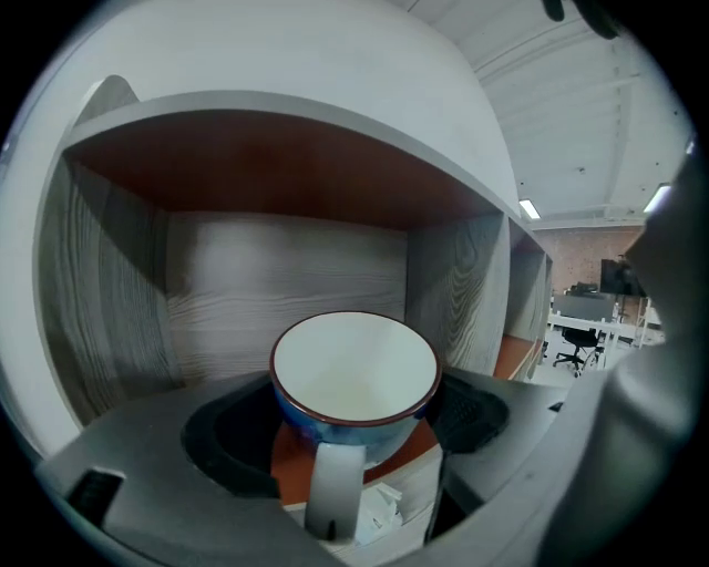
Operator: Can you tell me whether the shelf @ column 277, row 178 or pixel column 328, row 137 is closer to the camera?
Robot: pixel column 328, row 137
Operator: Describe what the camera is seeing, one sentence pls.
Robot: A gripper holds a blue and white cup with a brown rim in front of a wood-grain shelf compartment, with an office area in the background on the right.
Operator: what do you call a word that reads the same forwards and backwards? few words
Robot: A palindrome
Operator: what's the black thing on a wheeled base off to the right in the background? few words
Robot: An office chair
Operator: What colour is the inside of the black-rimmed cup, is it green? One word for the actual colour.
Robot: White
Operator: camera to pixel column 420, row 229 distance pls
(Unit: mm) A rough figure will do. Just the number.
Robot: 202
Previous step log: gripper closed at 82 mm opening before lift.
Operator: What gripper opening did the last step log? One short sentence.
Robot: The logged gripper opening was 82 mm.
